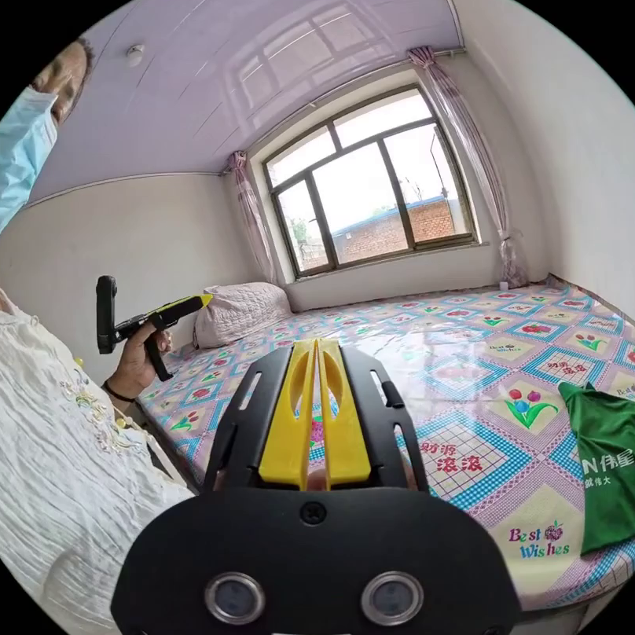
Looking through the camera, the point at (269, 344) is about 5.7 ft away.
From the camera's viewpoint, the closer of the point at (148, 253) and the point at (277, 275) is the point at (148, 253).
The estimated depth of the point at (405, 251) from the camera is 7.3 ft.
